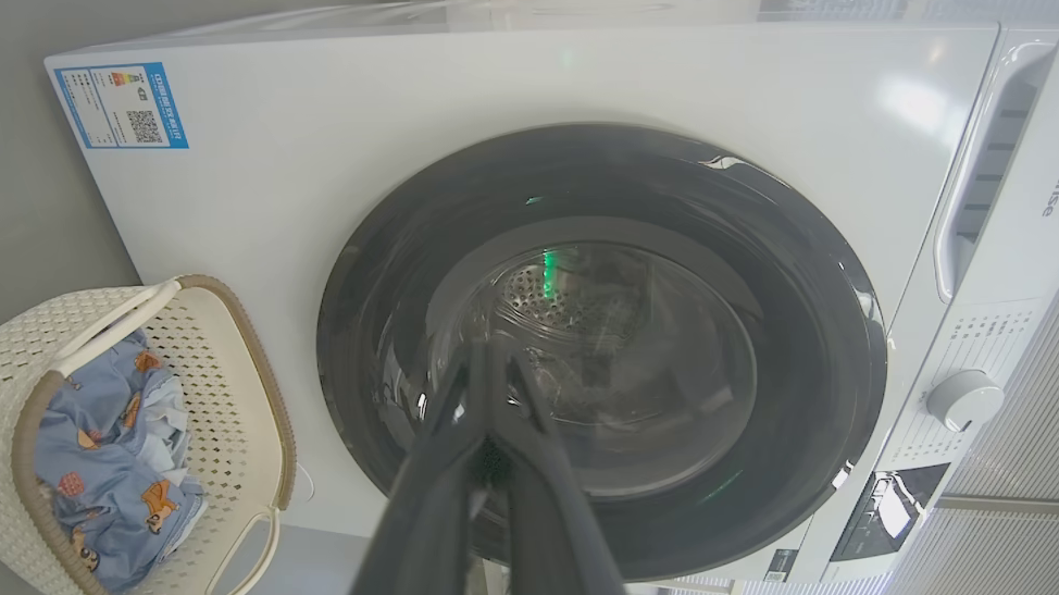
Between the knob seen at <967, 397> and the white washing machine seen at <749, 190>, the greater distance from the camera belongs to the knob.
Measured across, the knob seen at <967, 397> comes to 5.0cm.
